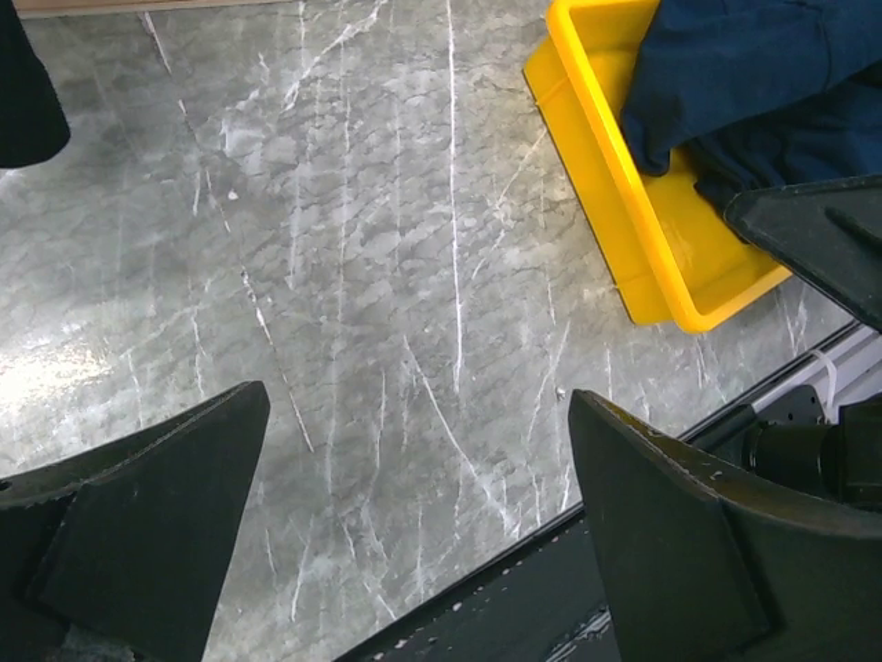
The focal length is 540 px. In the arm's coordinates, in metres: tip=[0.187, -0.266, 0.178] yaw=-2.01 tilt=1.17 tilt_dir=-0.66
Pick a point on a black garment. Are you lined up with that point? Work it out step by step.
Black garment: at (42, 127)
Going straight down, the gripper lands at: (285, 428)
Offset right in the picture ≈ -0.105 m
Offset up in the picture ≈ 0.078 m
Picture right, in the arm's axes = (cos(yaw), sin(yaw)) = (cos(-2.01), sin(-2.01)) = (-0.425, -0.905)
Picture up, in the arm's axes = (-sin(yaw), cos(yaw)) = (0.905, -0.425)
Move = offset right × picture right + offset up × picture up = -0.105 × (-0.425, -0.905) + 0.078 × (0.905, -0.425) = (0.115, 0.062) m
Target = tip + move = (0.187, -0.266) + (0.115, 0.062) = (0.302, -0.204) m
Length of the move = √(0.115² + 0.062²) = 0.131 m
Lined up (within 0.02 m)? 0.131 ≥ 0.02, so no
